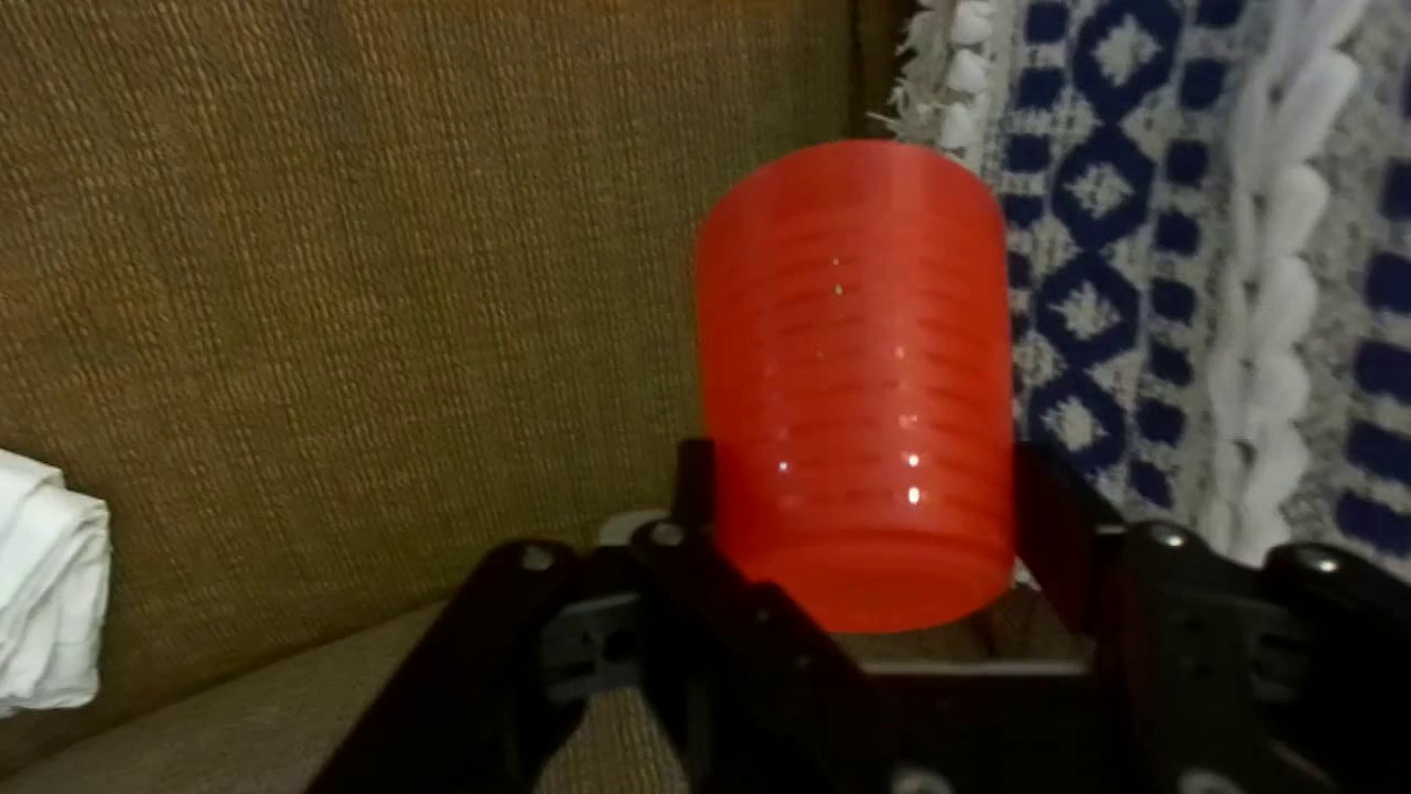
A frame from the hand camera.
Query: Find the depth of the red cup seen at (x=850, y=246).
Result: Approx. 15.0cm.
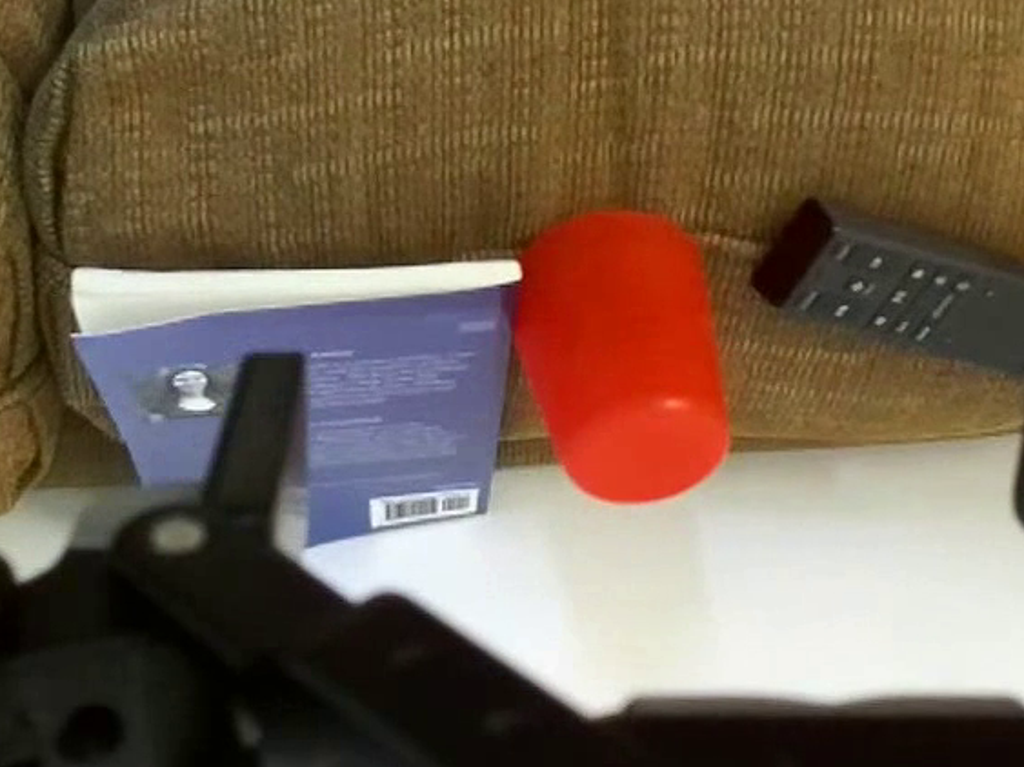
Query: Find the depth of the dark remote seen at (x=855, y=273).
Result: Approx. 47.9cm.
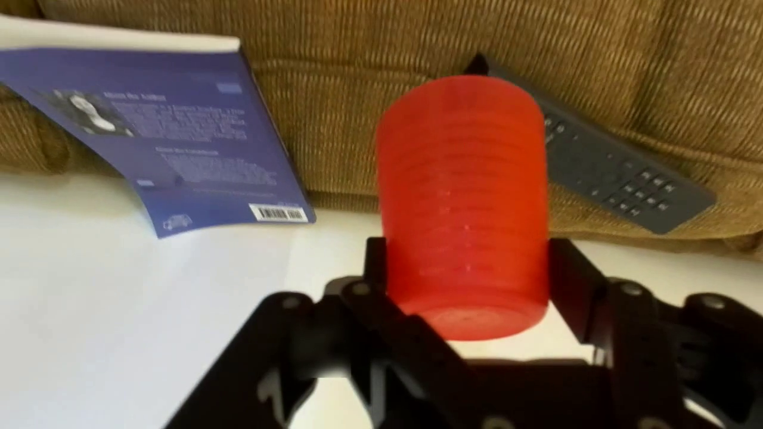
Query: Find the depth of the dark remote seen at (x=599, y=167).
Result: Approx. 28.2cm.
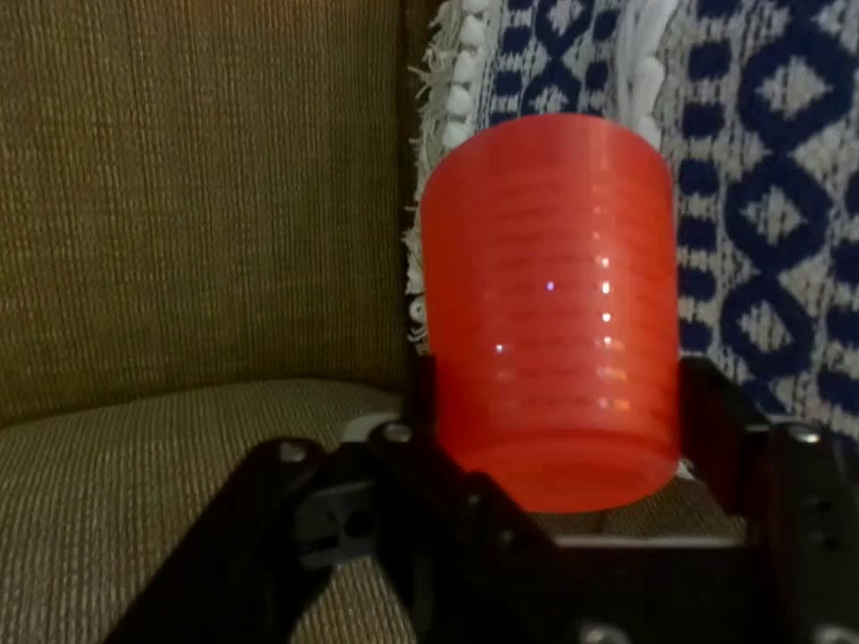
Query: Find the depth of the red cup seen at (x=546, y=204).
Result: Approx. 15.1cm.
